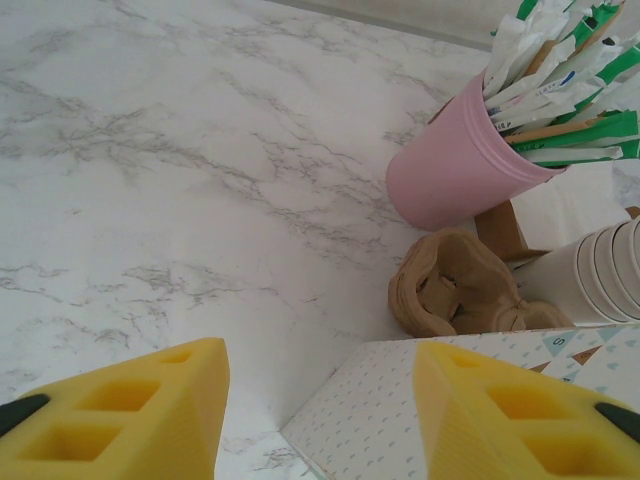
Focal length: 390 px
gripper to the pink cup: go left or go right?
right
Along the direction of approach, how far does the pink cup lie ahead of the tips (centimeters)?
~26.1 centimetres
